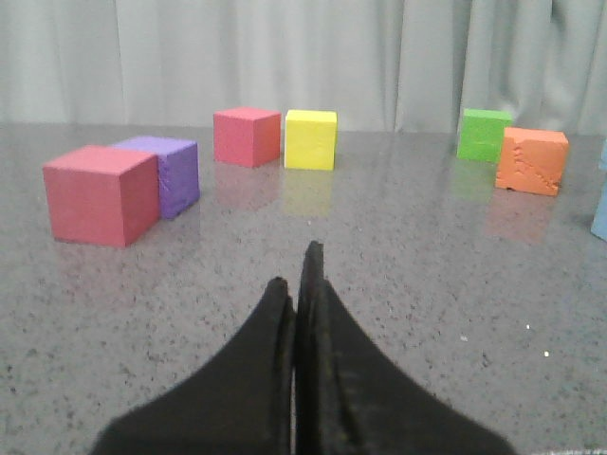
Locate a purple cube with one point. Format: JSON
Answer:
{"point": [166, 173]}
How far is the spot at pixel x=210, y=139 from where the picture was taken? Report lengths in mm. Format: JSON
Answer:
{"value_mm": 683}
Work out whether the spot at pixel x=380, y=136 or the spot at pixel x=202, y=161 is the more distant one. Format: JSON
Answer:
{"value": "spot at pixel x=380, y=136"}
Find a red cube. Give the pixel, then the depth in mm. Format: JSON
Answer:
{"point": [101, 194], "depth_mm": 338}
